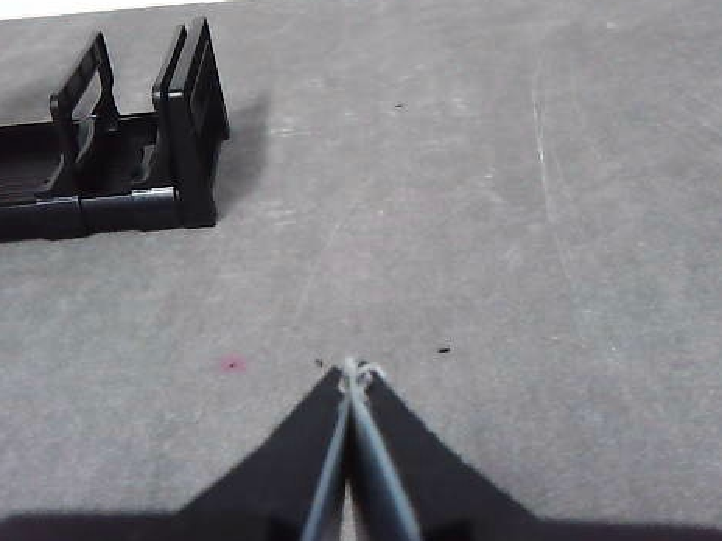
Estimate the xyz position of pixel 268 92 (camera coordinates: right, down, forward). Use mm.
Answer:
(-69, -134, 521)

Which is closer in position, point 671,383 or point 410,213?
point 671,383

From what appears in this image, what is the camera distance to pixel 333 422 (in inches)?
4.10

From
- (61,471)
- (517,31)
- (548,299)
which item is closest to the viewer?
(61,471)

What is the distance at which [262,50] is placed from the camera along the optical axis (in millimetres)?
591

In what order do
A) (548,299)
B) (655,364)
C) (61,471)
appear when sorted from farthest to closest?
1. (548,299)
2. (655,364)
3. (61,471)

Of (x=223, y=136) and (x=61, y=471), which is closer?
(x=61, y=471)

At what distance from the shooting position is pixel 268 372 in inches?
11.50

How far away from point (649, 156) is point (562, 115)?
70 mm

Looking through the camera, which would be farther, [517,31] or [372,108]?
[517,31]

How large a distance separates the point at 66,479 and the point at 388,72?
0.385 meters

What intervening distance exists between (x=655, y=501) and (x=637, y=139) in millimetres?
255

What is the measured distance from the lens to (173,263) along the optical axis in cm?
35.8

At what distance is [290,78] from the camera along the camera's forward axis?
54.0 centimetres

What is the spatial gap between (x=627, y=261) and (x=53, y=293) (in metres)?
0.277

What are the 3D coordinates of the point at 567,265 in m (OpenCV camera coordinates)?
(0.098, -0.003, 0.334)

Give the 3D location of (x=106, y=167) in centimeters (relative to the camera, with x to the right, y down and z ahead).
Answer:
(-15.3, -6.3, 42.1)

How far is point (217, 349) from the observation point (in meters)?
0.305

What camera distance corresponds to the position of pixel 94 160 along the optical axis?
16.19 inches

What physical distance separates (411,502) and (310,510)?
12mm

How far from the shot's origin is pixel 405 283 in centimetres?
33.2

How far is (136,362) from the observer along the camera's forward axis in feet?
0.987
